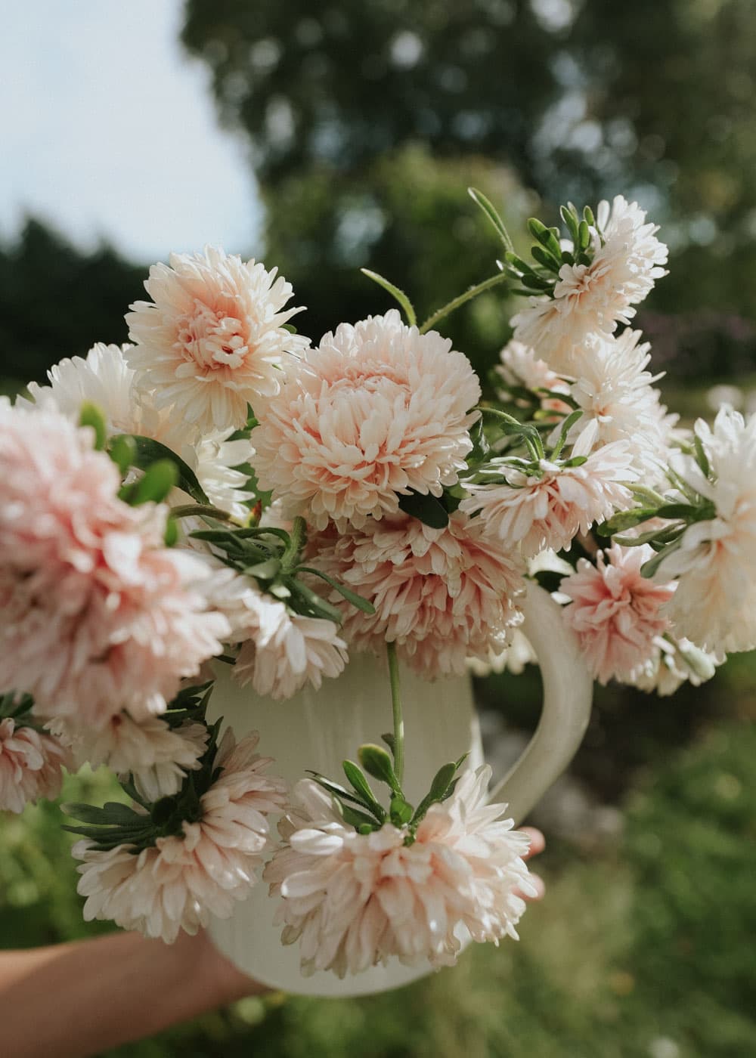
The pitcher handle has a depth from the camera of 44 centimetres.
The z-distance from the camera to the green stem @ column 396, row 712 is 36 centimetres.
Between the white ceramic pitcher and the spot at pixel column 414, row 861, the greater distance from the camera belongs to the white ceramic pitcher.
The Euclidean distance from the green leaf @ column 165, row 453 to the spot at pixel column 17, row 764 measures 11 centimetres.
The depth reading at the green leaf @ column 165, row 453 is 38 centimetres.
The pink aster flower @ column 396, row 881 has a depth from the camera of 32 centimetres.
